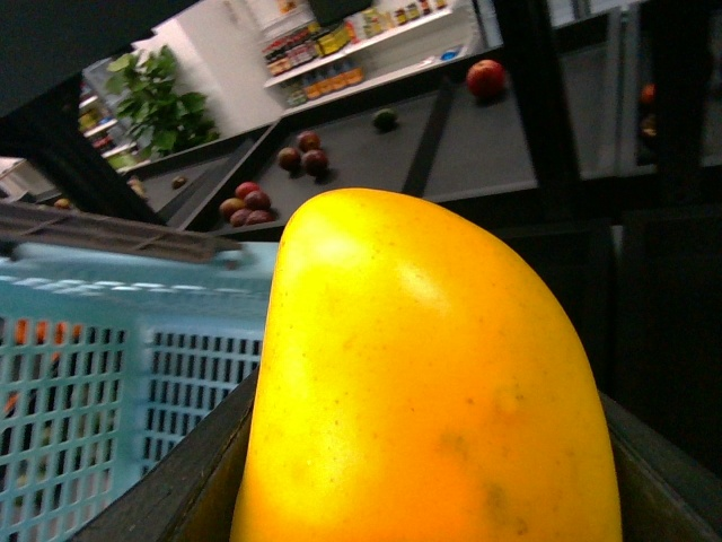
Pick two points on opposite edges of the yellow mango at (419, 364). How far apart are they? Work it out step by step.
Physical size ~ 5.3 cm
Endpoints: (261, 364), (589, 364)
Size in pixels = 589 - 261 = 328 px
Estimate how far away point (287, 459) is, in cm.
6.3
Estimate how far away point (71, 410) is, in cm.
38.2
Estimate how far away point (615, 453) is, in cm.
7.3
